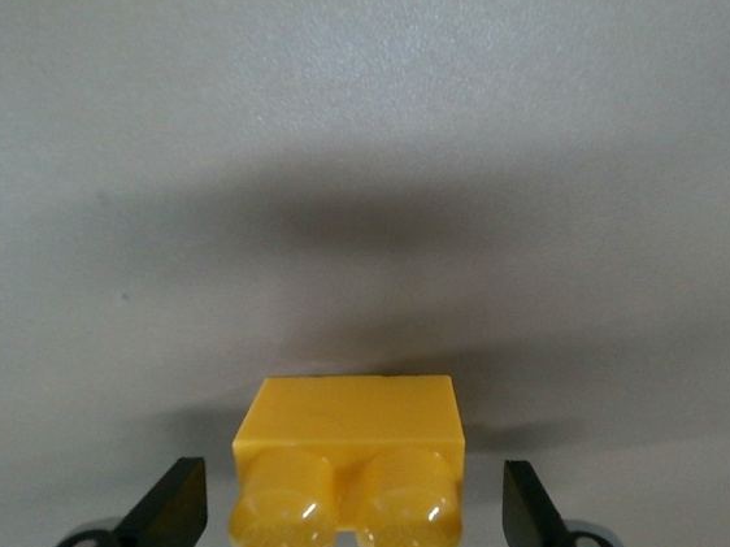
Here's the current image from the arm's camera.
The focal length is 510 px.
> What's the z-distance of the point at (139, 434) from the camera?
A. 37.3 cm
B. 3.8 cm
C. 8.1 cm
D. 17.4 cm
D
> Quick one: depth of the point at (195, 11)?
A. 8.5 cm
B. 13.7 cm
B
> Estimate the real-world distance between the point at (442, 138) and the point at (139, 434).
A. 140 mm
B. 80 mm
A
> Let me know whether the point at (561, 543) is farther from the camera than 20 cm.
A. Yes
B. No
B
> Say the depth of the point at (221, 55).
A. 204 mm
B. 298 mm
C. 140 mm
C
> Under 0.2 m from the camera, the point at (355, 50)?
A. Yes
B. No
A
